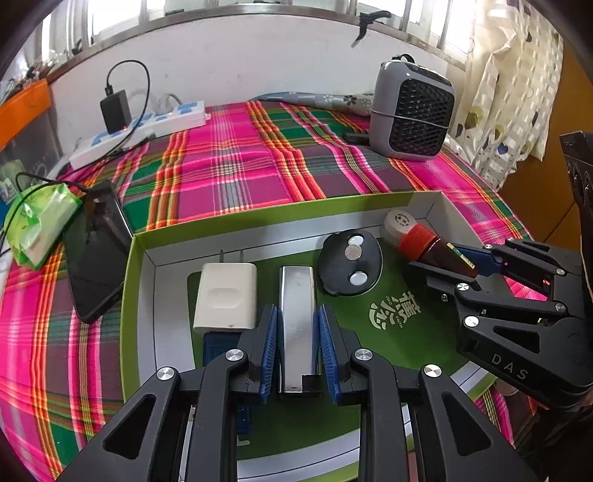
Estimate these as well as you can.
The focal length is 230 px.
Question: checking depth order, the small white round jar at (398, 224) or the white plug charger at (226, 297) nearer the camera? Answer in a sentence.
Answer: The white plug charger sits closer.

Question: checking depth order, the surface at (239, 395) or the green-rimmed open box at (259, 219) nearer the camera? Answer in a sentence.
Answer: The surface at (239, 395) sits closer.

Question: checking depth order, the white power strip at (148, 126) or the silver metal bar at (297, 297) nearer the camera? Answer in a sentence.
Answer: The silver metal bar sits closer.

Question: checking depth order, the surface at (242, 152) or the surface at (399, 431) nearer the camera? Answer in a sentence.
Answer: The surface at (399, 431) sits closer.

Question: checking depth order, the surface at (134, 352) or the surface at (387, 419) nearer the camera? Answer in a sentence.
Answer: The surface at (387, 419) sits closer.

